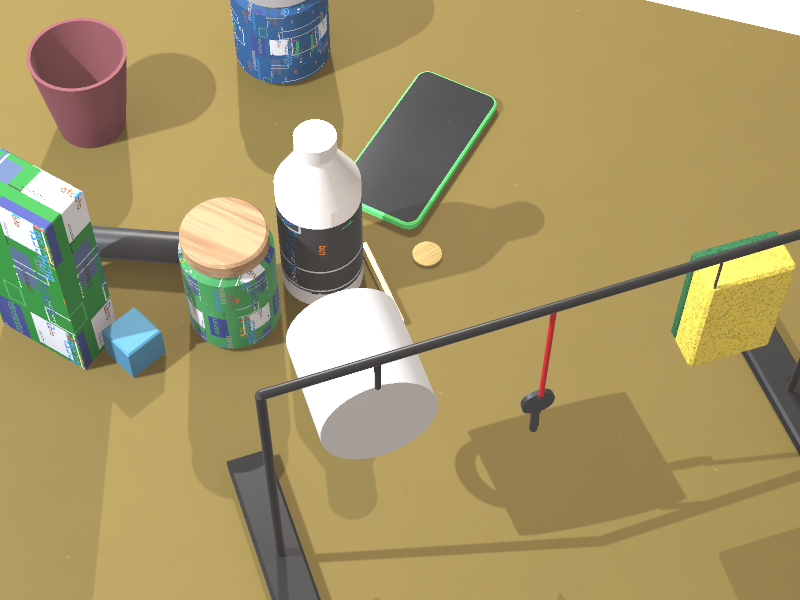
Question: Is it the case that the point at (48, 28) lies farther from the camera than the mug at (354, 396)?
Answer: Yes

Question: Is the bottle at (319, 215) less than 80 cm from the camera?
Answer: No

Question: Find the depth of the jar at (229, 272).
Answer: 108.5 cm

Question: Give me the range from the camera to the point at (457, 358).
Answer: 116.3 cm

